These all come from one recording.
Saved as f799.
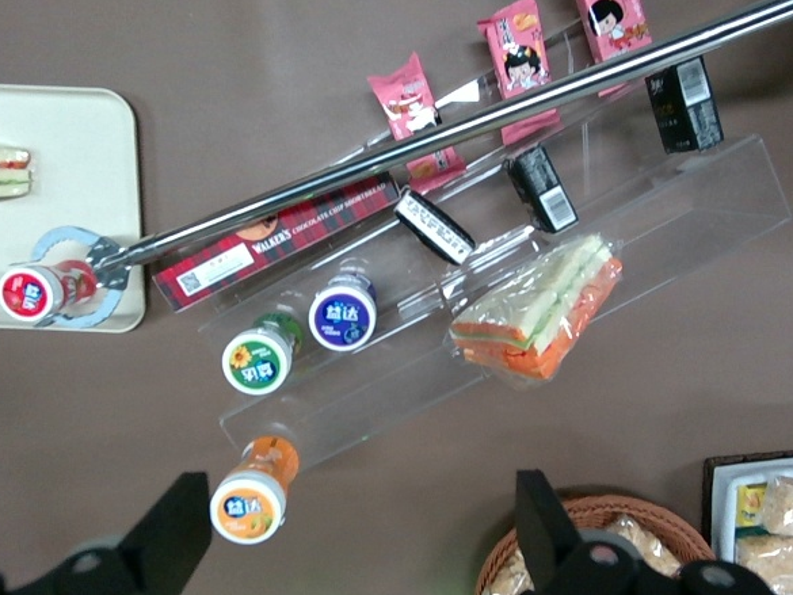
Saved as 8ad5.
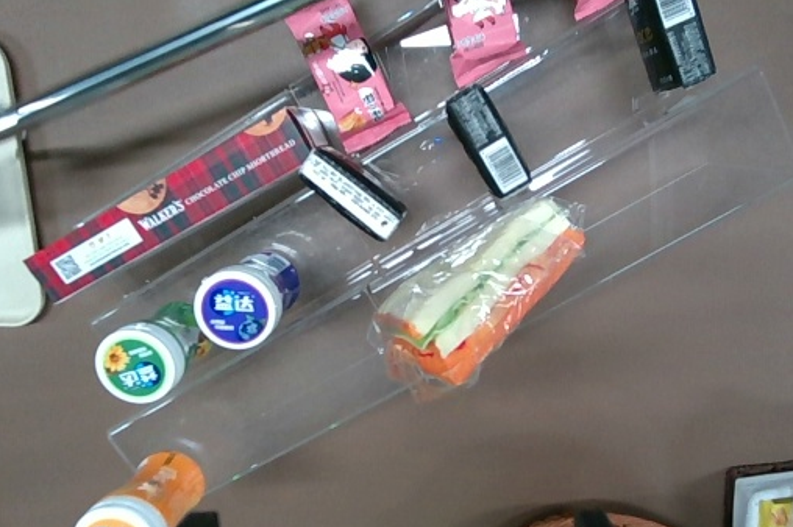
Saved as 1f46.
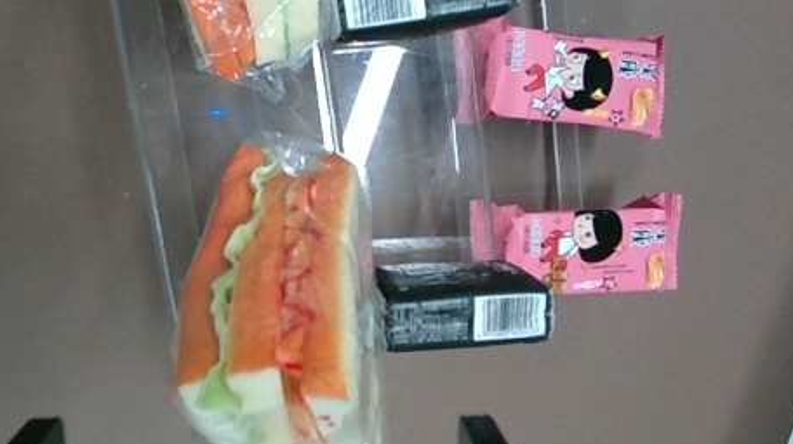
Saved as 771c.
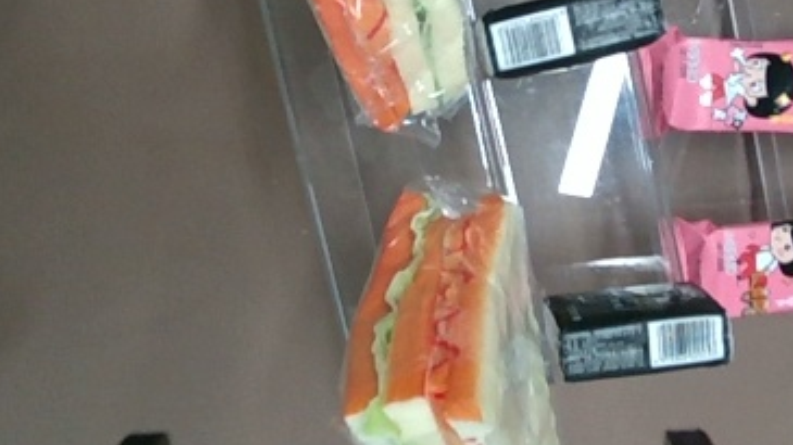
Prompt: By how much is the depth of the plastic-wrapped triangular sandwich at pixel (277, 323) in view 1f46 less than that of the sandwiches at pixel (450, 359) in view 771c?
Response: 0.076 metres

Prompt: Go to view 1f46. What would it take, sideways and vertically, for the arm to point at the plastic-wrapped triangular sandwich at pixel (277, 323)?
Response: right 0.001 metres, then up 0.017 metres

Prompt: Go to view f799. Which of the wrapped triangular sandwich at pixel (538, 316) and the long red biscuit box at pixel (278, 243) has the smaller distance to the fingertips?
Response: the wrapped triangular sandwich

